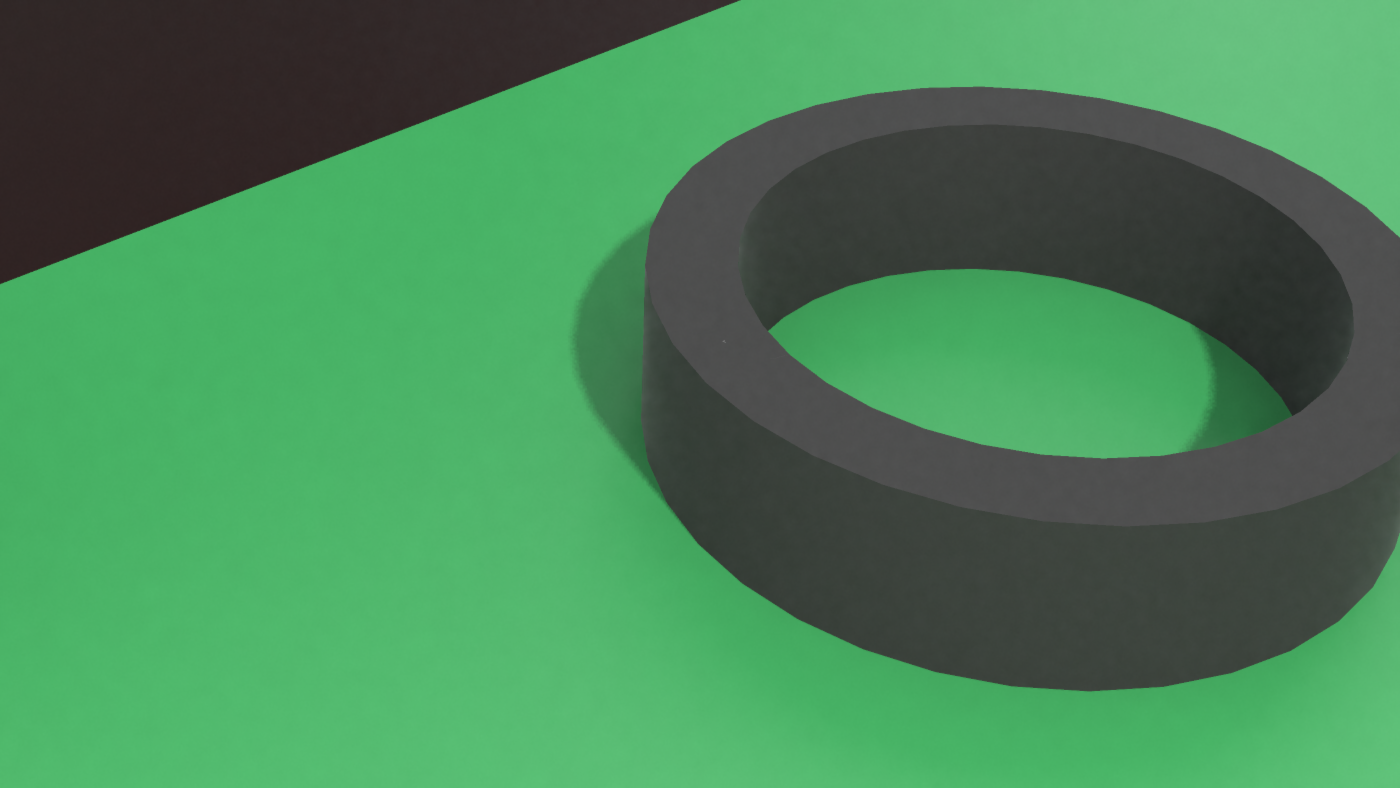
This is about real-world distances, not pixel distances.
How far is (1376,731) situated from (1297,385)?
59 millimetres

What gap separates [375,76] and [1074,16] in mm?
410

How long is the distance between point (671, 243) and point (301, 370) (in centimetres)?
5.5

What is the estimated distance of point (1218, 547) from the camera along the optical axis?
207mm

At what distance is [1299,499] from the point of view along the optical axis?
0.683 feet

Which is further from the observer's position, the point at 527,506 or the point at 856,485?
the point at 527,506

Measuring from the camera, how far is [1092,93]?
0.335m

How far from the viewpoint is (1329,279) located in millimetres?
248

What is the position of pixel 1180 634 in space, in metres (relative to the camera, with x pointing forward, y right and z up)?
(0.214, 0.053, -0.026)

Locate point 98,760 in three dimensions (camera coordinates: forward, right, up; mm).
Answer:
(204, -63, -38)

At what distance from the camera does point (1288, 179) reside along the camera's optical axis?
0.867 feet

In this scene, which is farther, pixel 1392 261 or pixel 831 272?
pixel 831 272

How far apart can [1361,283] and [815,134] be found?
0.246 ft

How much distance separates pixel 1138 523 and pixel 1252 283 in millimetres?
75

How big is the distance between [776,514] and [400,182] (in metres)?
0.109

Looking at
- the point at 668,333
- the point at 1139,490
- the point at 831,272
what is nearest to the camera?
the point at 1139,490

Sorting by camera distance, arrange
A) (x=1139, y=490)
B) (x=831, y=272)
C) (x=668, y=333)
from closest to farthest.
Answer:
1. (x=1139, y=490)
2. (x=668, y=333)
3. (x=831, y=272)

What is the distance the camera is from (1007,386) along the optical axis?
0.264 m

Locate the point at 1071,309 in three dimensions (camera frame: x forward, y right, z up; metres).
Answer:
(0.280, 0.053, 0.012)

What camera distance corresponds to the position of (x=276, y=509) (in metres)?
0.237

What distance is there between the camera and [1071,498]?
0.207m

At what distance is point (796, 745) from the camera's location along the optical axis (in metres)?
0.209
